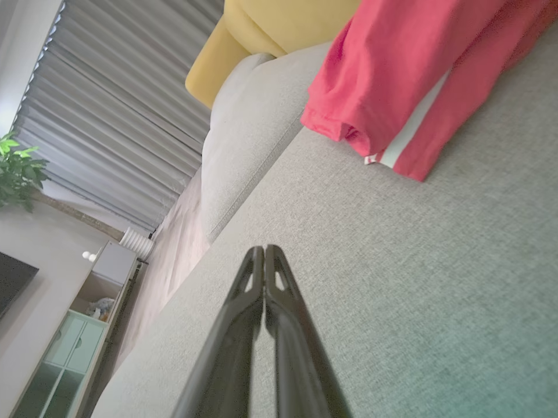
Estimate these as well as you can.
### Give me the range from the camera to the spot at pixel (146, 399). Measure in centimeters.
31 centimeters from the camera.

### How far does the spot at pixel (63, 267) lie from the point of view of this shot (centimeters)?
Looks like 258 centimeters.

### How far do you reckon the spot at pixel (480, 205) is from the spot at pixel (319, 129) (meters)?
They're about 0.15 meters apart.

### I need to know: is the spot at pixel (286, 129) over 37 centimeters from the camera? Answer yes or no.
yes

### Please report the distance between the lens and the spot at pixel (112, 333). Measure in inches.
It's 100 inches away.

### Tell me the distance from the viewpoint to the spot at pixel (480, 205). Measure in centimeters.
I'd estimate 14 centimeters.

